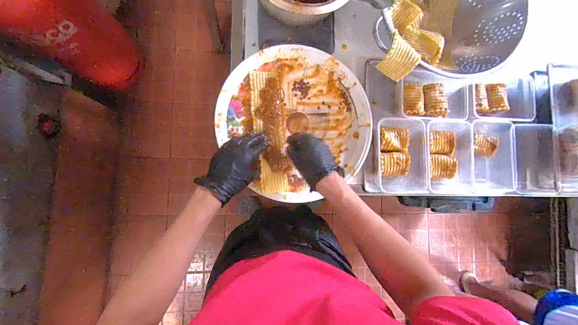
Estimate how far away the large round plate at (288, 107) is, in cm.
56.9
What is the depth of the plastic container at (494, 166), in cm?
62.9
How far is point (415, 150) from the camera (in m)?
0.564
